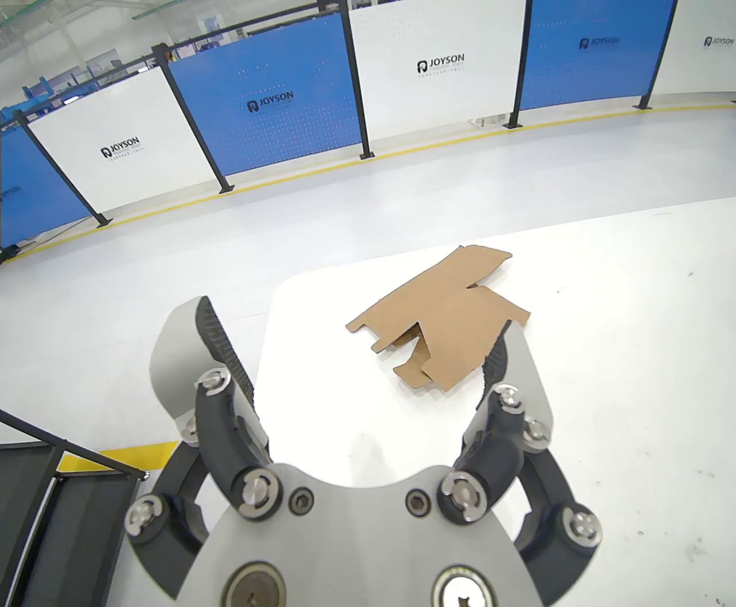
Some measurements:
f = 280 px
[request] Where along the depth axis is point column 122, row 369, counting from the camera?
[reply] 1257 millimetres
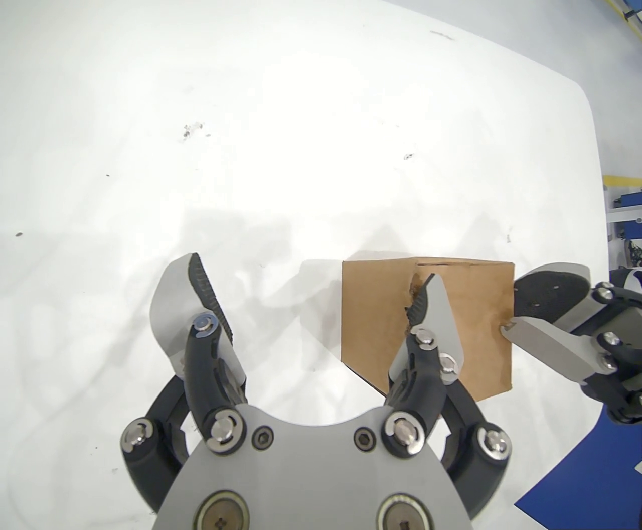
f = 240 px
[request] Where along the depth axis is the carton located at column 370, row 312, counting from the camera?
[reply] 153 millimetres
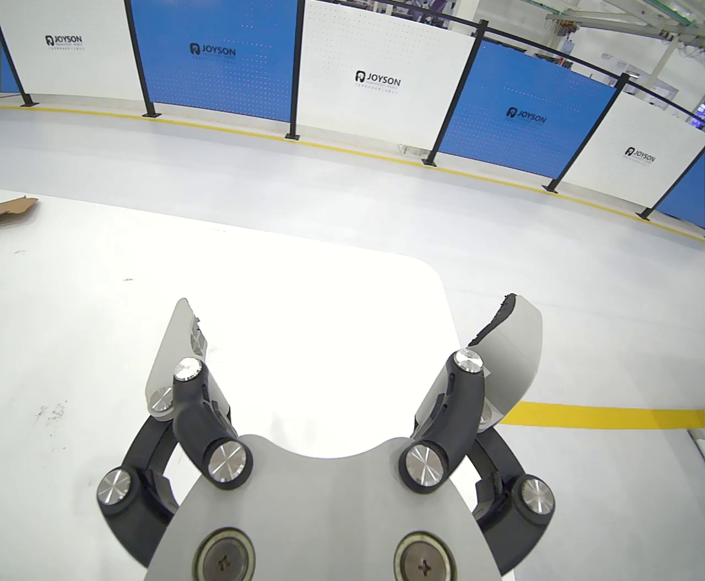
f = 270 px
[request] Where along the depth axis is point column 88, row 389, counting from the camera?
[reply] 241 millimetres
